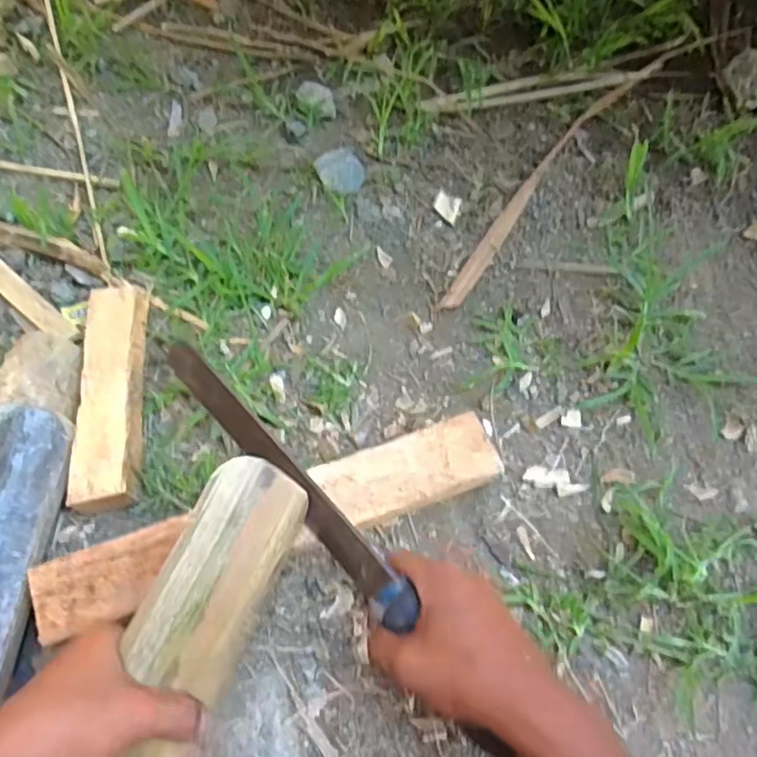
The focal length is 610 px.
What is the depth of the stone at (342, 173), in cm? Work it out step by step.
Edge pixels: (314, 170), (366, 170)
Actual span ≈ 5.1 cm
Span in the image = 366 - 314 = 52 px
Depth = focal length * actual span / span in the image = 610 * 5.1 / 52 = 59.8 cm
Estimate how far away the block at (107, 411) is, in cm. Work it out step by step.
Edge pixels: (126, 284), (101, 510)
Actual span ≈ 18.5 cm
Span in the image = sqrt((126 - 101)^2 + (510 - 284)^2) = 227 px
Depth = focal length * actual span / span in the image = 610 * 18.5 / 227 = 49.7 cm
